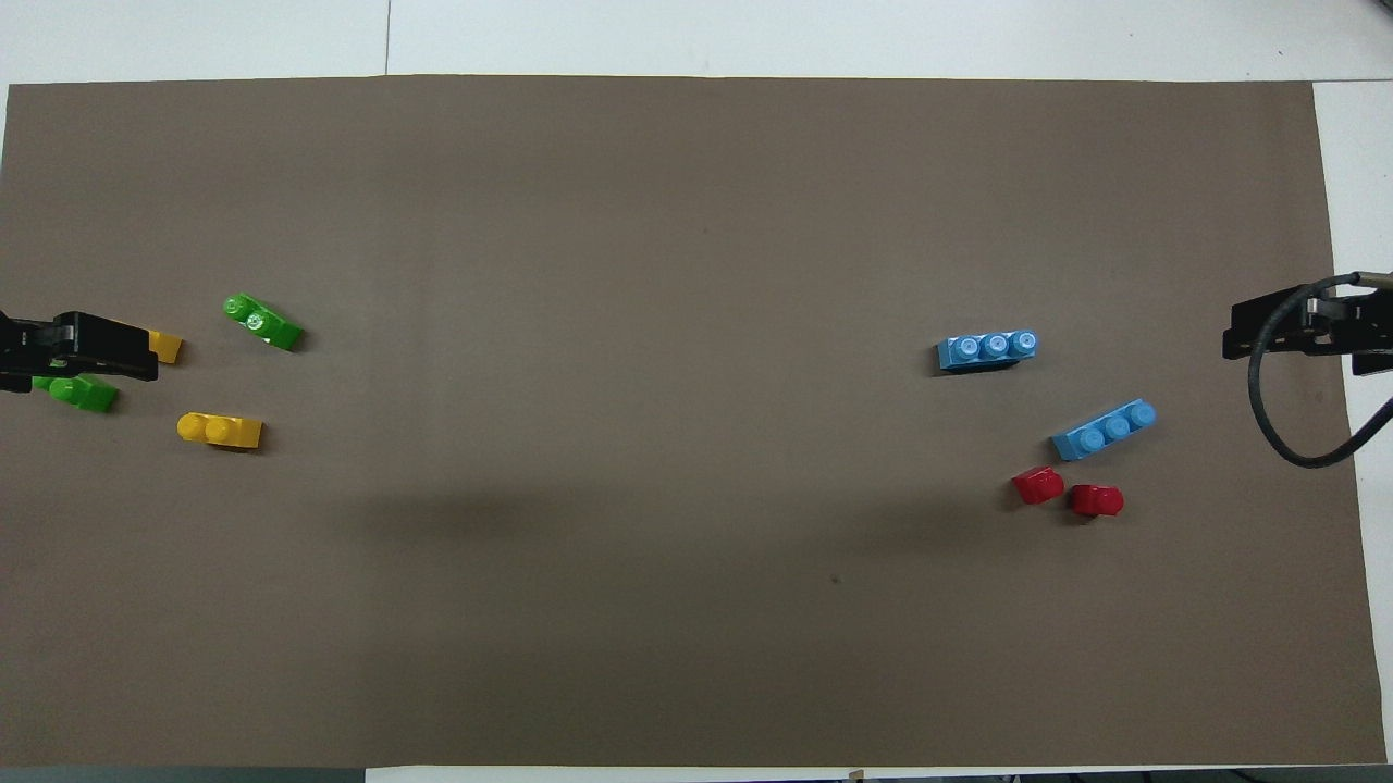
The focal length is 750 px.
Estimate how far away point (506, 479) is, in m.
0.85
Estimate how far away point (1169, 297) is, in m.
0.88
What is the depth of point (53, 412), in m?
0.85
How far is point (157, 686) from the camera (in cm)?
81.5
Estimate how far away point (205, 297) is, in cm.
87.7
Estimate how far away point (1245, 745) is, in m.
0.81
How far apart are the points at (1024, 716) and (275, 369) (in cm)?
92.2
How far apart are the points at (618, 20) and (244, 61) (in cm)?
46.2
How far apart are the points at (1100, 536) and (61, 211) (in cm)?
127.0
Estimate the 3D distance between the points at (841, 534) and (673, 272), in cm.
35.9
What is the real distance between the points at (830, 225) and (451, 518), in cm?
55.5
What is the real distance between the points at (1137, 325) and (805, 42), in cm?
51.8
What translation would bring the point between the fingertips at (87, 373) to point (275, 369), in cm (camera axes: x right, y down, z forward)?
-3.4, -1.2, 30.4
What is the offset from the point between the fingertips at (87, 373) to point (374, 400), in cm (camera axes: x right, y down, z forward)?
8.2, 2.4, 30.0
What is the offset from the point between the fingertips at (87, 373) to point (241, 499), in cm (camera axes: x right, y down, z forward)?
-6.7, 13.5, 29.4
